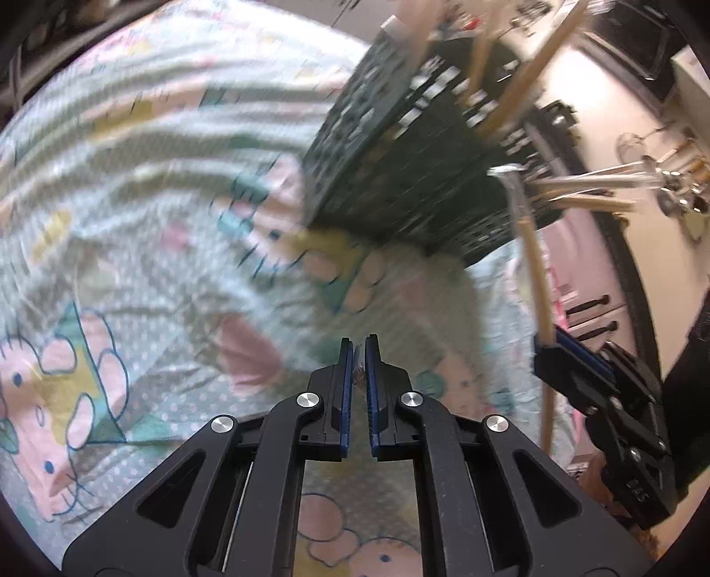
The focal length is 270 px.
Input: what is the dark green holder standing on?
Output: It's on the pastel cloth with cartoon characters printed on it.
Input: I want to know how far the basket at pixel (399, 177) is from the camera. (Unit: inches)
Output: 5.2
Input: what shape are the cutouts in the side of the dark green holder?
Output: They look like small rectangular or diamond-like slots in a lattice pattern.
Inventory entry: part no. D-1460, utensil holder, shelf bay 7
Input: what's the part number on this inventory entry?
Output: The part number is D-1460.
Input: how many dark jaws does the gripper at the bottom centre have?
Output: Two jaws
